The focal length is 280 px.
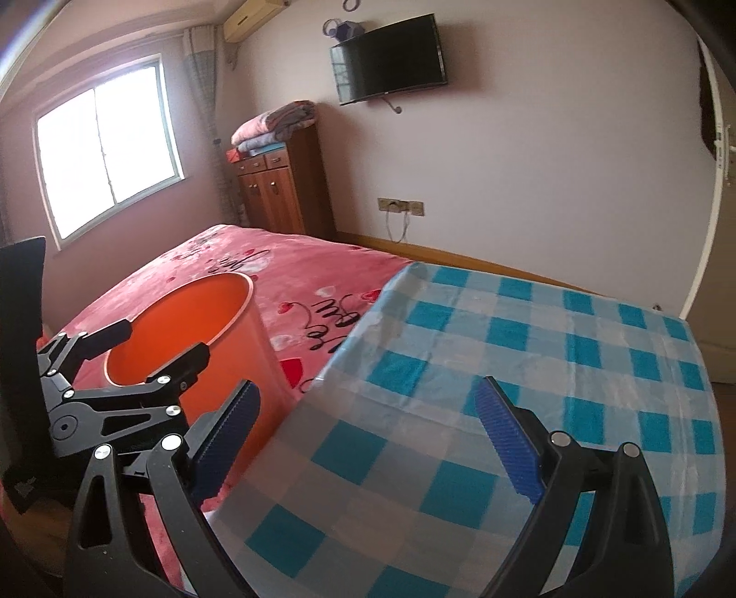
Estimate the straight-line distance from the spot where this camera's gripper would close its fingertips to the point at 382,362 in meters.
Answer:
0.215

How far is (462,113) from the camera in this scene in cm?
115.7

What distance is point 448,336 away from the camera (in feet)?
1.191

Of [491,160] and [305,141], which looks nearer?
[491,160]

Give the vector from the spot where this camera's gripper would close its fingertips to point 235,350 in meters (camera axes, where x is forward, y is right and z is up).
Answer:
(0.105, -0.122, -0.005)

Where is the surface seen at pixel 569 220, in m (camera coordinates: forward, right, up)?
(1.114, 0.994, 0.419)

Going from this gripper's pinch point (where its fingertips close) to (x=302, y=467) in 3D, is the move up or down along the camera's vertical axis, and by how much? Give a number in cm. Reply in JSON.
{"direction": "down", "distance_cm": 12.2}

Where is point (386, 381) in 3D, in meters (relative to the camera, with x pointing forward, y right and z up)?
(0.316, 0.019, -0.088)

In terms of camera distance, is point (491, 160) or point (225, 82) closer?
point (491, 160)

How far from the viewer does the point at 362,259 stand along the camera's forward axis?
0.798 m

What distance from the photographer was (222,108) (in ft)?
6.548

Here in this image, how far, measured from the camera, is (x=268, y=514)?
196 millimetres

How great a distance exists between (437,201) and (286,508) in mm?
1661

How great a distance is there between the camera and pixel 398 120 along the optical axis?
140.6 cm

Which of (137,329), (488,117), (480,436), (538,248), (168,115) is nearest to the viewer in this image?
(480,436)

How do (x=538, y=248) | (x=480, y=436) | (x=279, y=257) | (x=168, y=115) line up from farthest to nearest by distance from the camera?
(x=168, y=115)
(x=538, y=248)
(x=279, y=257)
(x=480, y=436)

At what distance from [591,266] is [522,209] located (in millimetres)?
487

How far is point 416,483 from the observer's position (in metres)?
0.214

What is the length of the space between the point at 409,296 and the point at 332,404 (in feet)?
0.709

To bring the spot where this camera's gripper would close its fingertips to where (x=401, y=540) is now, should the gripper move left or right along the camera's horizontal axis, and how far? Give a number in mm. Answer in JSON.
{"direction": "right", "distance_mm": 25}

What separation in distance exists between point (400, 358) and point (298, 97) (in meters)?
2.219

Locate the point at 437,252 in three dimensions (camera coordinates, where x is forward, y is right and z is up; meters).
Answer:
(1.782, 0.438, 0.335)

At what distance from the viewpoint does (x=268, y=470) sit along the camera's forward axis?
0.235 meters

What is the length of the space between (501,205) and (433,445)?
1.424 m

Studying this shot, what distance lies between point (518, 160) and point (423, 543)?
4.872 ft

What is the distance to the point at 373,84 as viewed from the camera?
1256 millimetres

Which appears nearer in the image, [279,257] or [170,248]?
[279,257]
